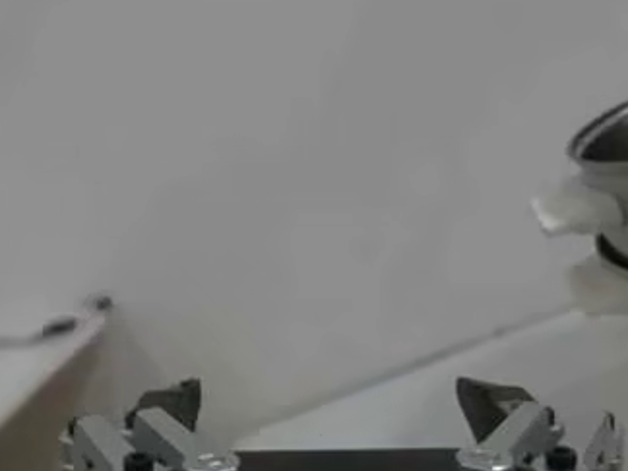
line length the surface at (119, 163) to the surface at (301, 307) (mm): 268
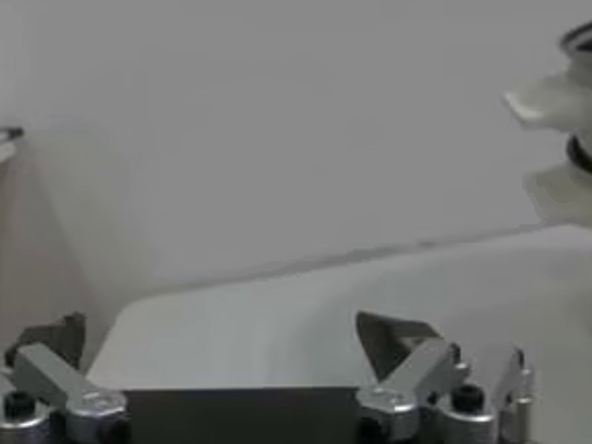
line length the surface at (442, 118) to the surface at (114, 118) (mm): 345
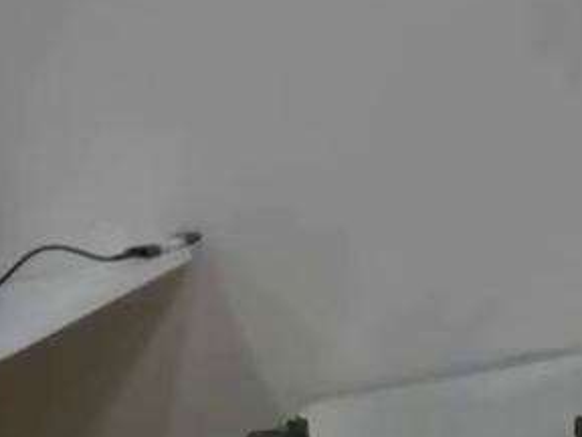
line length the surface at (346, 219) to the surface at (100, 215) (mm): 292
